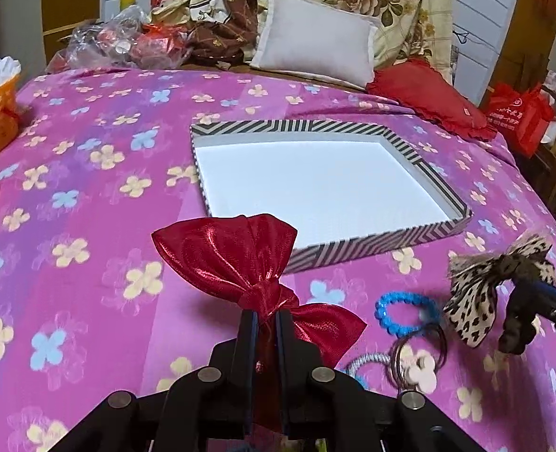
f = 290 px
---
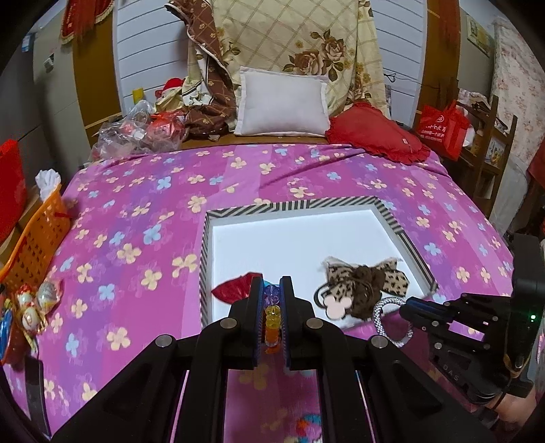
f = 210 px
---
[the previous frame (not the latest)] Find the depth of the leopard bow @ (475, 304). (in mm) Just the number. 186
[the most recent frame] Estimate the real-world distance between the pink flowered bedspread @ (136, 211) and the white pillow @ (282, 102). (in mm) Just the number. 704
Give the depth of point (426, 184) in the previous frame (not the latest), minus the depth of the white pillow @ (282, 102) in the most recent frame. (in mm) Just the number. -365
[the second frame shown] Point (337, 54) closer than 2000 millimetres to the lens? yes
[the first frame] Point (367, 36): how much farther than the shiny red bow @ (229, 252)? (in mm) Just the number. 723
